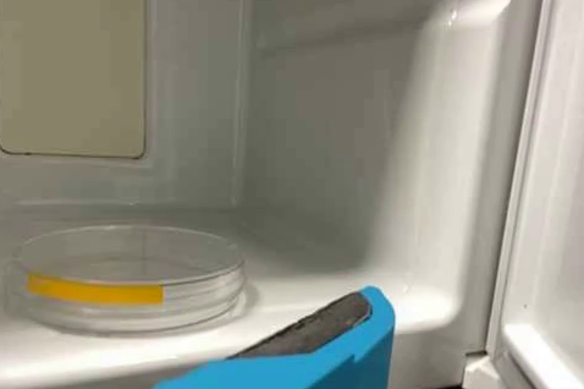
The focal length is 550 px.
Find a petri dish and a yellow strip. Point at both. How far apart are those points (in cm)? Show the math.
Petri dish: at (104, 291), depth: about 18.8 cm
Yellow strip: at (64, 290), depth: about 18.9 cm
Offset in the image plane: about 1.4 cm
Depth offset = 18.9 - 18.8 = 0.1 cm
Distance = sqrt(offset in the image plane^2 + depth offset^2) = sqrt(1.4^2 + 0.1^2) = 1.4 cm
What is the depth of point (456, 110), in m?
0.235
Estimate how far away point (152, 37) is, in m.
0.405
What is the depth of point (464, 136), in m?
0.230
